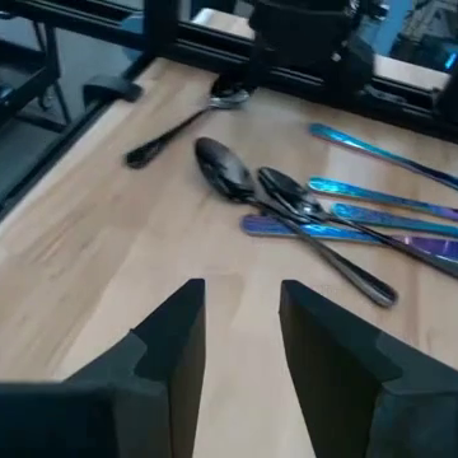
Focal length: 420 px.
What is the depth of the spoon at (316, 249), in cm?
33.5
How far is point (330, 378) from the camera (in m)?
0.075
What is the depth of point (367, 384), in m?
0.062
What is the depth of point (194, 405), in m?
0.081
